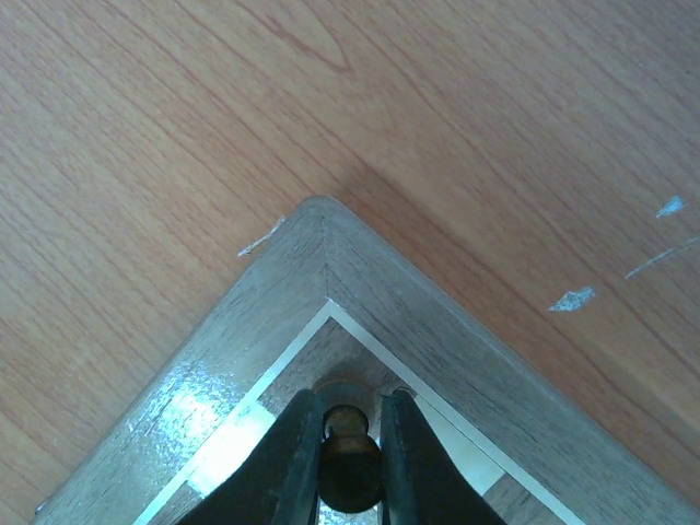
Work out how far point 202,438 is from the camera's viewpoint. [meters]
The distance from the camera to point 202,438 is 0.116 meters.
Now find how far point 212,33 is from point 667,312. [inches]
The distance from point 667,312 to point 212,33 is 6.5 inches.
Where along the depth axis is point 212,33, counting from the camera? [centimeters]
The estimated depth of point 212,33 from the camera is 13.8 centimeters.
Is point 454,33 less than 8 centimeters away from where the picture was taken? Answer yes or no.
no
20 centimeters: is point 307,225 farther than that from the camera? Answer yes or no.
no
